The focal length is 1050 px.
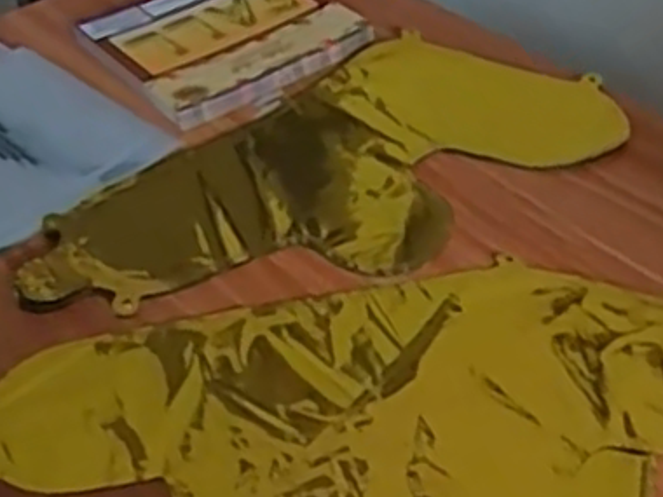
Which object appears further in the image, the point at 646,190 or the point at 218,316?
the point at 646,190

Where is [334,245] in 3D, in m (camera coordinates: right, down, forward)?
(0.001, -0.003, 0.688)

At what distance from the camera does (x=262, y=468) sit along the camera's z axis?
0.572 meters

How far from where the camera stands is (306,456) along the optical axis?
22.62 inches

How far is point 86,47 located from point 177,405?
39.0cm

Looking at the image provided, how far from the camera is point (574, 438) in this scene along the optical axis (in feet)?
1.921

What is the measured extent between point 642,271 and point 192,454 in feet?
0.994

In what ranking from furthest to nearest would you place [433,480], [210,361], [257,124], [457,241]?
[257,124] > [457,241] > [210,361] > [433,480]

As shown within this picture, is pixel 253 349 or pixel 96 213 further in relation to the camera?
pixel 96 213

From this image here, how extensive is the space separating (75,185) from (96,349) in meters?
0.164

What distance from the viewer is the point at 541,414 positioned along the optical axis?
60.0 cm

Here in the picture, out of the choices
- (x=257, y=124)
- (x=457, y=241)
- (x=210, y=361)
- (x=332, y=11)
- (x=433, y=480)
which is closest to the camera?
(x=433, y=480)

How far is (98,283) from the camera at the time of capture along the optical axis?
662mm

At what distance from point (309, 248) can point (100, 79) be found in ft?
0.876

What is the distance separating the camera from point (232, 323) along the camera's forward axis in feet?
2.131

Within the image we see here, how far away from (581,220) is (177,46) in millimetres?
359

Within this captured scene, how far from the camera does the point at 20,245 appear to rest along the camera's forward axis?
2.259ft

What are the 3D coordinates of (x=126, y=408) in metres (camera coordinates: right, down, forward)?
(-0.115, 0.090, 0.596)

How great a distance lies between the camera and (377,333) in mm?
641

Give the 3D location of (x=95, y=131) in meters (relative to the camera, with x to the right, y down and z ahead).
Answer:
(-0.177, -0.087, 0.779)

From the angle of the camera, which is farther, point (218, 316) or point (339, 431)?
point (218, 316)

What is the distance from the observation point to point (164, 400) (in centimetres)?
60.2

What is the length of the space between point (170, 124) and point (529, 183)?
10.59 inches
